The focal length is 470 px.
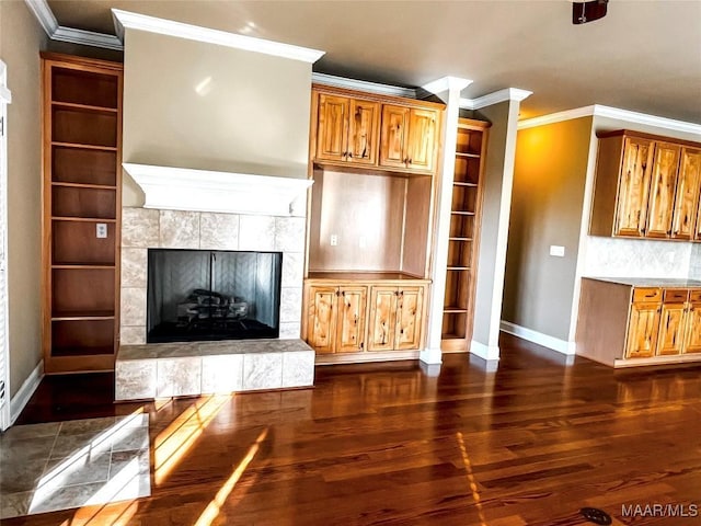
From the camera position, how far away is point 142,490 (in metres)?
2.33

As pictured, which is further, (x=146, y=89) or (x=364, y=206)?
(x=364, y=206)

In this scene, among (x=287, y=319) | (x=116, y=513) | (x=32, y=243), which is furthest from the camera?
(x=287, y=319)

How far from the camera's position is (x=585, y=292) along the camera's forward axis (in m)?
5.36

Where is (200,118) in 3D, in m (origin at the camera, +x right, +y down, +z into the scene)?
(-1.19, -1.15, 3.73)

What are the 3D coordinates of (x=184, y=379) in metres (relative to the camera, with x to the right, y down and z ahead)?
(-1.24, 0.87, 3.51)

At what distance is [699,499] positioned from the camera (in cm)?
253

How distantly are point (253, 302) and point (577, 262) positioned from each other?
3679mm

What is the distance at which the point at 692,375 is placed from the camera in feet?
16.1

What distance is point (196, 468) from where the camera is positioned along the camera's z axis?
2.56 meters

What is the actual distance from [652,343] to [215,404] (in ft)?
14.9

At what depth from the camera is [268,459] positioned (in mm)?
2689

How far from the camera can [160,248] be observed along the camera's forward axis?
3.68 metres

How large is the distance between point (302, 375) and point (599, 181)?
3948 millimetres

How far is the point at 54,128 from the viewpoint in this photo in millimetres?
3953

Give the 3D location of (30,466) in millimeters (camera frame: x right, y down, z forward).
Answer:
(-1699, 1077, 2482)

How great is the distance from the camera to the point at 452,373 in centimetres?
448

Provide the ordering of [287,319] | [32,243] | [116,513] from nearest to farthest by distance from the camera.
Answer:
1. [116,513]
2. [32,243]
3. [287,319]

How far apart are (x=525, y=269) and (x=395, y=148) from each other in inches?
107

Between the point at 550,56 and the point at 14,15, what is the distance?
3.79 metres

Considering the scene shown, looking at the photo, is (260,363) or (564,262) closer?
(260,363)

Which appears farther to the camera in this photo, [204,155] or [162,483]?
[204,155]

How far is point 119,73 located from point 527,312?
520 cm
